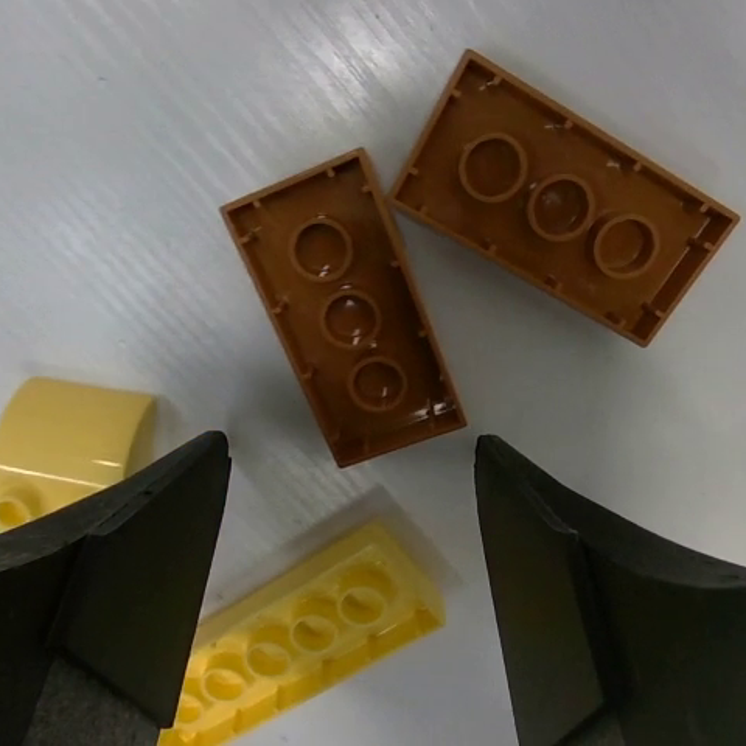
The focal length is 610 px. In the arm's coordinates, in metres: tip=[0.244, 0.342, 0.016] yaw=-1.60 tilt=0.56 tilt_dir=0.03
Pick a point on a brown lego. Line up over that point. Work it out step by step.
Brown lego: pixel (512, 174)
Spot straight below the gripper: (348, 446)
Error right in the image ≈ 0.034 m
Error up in the image ≈ 0.064 m
Image right, in the arm's axes = (cos(yaw), sin(yaw)) = (cos(-1.60), sin(-1.60)) = (-0.029, -1.000)
Image up, in the arm's axes = (-sin(yaw), cos(yaw)) = (1.000, -0.029)
Move = error right * image right + error up * image up = 0.034 * (-0.029, -1.000) + 0.064 * (1.000, -0.029) = (0.063, -0.036) m
Goal = tip + move = (0.244, 0.342) + (0.063, -0.036) = (0.307, 0.306) m
Length of the move = sqrt(0.063^2 + (-0.036)^2) = 0.073 m
Lined up before the move (within 0.02 m)? 0.073 >= 0.02, so no
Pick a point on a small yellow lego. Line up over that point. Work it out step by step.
Small yellow lego: pixel (70, 439)
Spot straight below the gripper: (348, 446)
Error right in the image ≈ -0.063 m
Error up in the image ≈ 0.006 m
Image right, in the arm's axes = (cos(yaw), sin(yaw)) = (cos(-1.60), sin(-1.60)) = (-0.029, -1.000)
Image up, in the arm's axes = (-sin(yaw), cos(yaw)) = (1.000, -0.029)
Move = error right * image right + error up * image up = -0.063 * (-0.029, -1.000) + 0.006 * (1.000, -0.029) = (0.008, 0.063) m
Goal = tip + move = (0.244, 0.342) + (0.008, 0.063) = (0.252, 0.405) m
Length of the move = sqrt(0.008^2 + 0.063^2) = 0.064 m
Lined up before the move (within 0.02 m)? 0.064 >= 0.02, so no
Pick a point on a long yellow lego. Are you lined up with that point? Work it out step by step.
Long yellow lego: pixel (353, 602)
Spot straight below the gripper: (348, 446)
Error right in the image ≈ 0.000 m
Error up in the image ≈ -0.046 m
Image right, in the arm's axes = (cos(yaw), sin(yaw)) = (cos(-1.60), sin(-1.60)) = (-0.029, -1.000)
Image up, in the arm's axes = (-sin(yaw), cos(yaw)) = (1.000, -0.029)
Move = error right * image right + error up * image up = 0.000 * (-0.029, -1.000) + (-0.046) * (1.000, -0.029) = (-0.046, 0.001) m
Goal = tip + move = (0.244, 0.342) + (-0.046, 0.001) = (0.198, 0.343) m
Length of the move = sqrt((-0.046)^2 + 0.001^2) = 0.046 m
Lined up (within 0.02 m)? 0.046 >= 0.02, so no
